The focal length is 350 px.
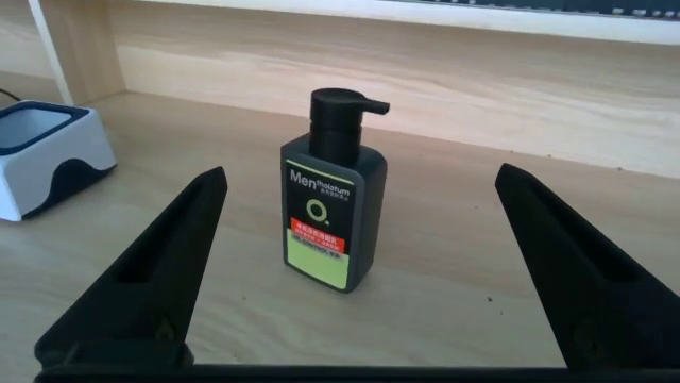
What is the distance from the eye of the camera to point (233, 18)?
1.703 feet

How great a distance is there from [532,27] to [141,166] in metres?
0.438

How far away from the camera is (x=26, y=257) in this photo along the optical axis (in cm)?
27.8

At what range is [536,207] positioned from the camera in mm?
100

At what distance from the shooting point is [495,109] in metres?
0.473

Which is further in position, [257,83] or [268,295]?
[257,83]

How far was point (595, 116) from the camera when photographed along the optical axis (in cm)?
43.7

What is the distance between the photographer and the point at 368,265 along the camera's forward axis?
0.273 m

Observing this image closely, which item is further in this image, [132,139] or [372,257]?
[132,139]

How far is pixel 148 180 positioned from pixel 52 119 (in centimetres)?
11.1

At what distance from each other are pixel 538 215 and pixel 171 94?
655mm

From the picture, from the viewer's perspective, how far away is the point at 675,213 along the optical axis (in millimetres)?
369

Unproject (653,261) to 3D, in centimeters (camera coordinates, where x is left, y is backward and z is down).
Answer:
(-28.3, -30.8, 5.9)

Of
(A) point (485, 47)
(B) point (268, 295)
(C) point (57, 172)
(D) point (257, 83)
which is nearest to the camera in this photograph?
(B) point (268, 295)

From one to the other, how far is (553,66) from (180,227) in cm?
48.5

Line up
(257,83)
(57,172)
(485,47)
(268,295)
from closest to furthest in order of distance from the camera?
(268,295) < (57,172) < (485,47) < (257,83)

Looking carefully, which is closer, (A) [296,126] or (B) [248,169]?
(B) [248,169]

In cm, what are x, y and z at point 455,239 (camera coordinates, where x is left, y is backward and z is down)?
(-10.8, -32.0, 4.2)

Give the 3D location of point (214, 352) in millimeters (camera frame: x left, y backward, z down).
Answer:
(79, -221, 101)

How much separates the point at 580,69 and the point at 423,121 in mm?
199

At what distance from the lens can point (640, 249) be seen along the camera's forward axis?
0.320 meters

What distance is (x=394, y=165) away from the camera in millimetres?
434

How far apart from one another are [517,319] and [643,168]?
1.161 feet
